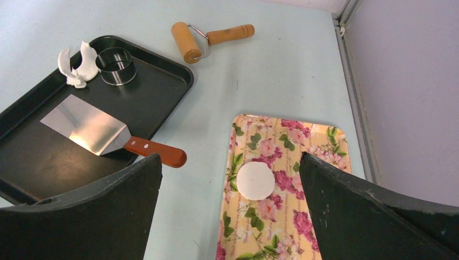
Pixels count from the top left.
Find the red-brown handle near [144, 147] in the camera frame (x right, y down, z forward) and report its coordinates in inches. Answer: [-5.0, 0.9, 13.2]
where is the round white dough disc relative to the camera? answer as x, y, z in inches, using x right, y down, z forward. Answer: [1.6, 3.4, 15.2]
